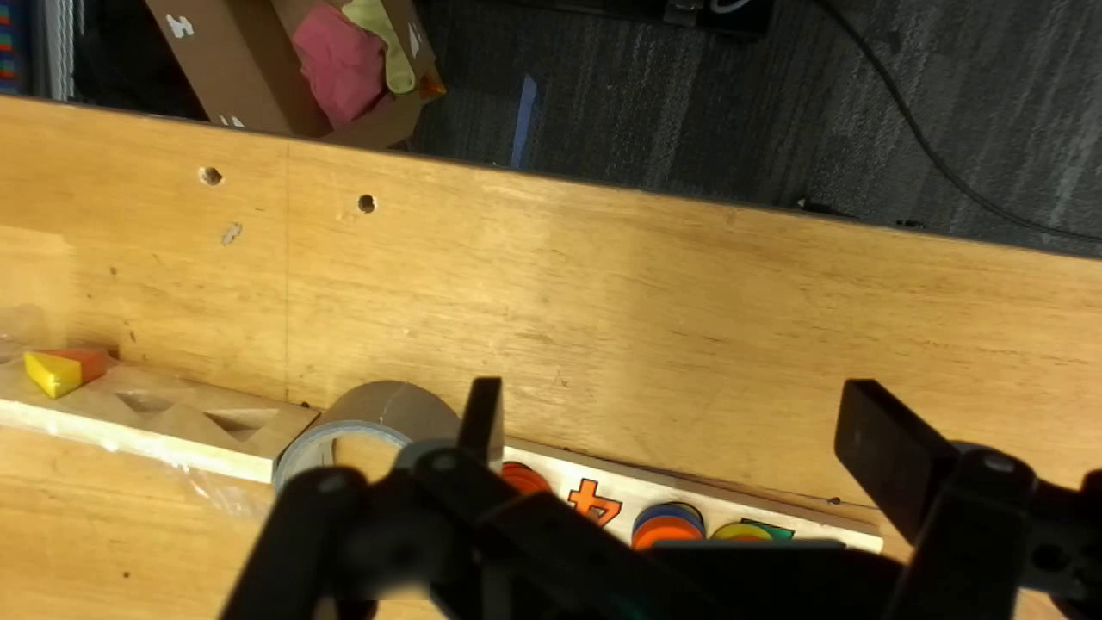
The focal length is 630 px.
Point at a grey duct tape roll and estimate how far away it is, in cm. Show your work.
Location: (392, 412)
Endpoints: (287, 447), (446, 404)
Size in pixels = √((446 − 287)² + (447 − 404)²) = 165 px
Real size ≈ 7.9 cm
Distance from the camera = focal length × real size / size in pixels = 630 × 7.9 / 165 = 30.2 cm
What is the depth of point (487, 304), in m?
0.322
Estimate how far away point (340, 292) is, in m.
0.328
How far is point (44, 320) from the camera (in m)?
0.351
